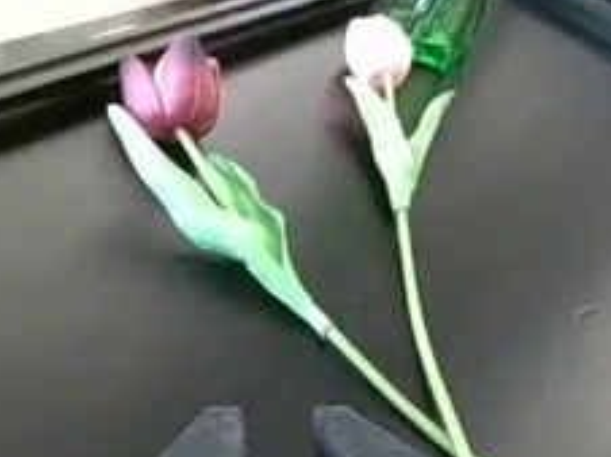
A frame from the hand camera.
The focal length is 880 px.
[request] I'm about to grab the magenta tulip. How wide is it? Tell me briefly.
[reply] Around 4.2 cm across.
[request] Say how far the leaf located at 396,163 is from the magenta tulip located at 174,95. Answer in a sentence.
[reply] It's about 10.7 cm.
